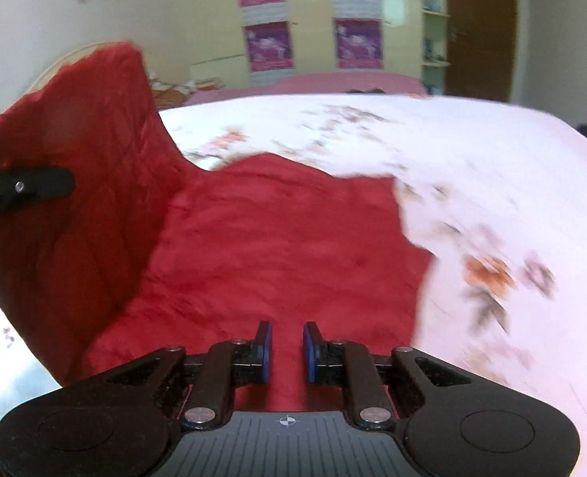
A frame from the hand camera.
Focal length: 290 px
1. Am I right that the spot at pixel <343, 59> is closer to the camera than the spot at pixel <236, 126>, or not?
No
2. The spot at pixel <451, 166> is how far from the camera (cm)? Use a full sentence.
From the viewpoint of this photo, the spot at pixel <451, 166> is 39.2 centimeters away.
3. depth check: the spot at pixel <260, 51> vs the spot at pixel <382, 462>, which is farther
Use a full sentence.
Comparing how far the spot at pixel <260, 51> and the spot at pixel <382, 462> are from the camera, the farther is the spot at pixel <260, 51>.
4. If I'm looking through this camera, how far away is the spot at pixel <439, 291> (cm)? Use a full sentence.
Looking through the camera, the spot at pixel <439, 291> is about 23.9 centimeters away.
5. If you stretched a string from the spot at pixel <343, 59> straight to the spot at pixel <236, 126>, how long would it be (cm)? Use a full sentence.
Going straight from the spot at pixel <343, 59> to the spot at pixel <236, 126> covers 207.7 centimeters.
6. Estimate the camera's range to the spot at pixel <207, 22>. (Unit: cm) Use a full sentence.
From where the picture was taken, the spot at pixel <207, 22> is about 196.7 centimeters away.
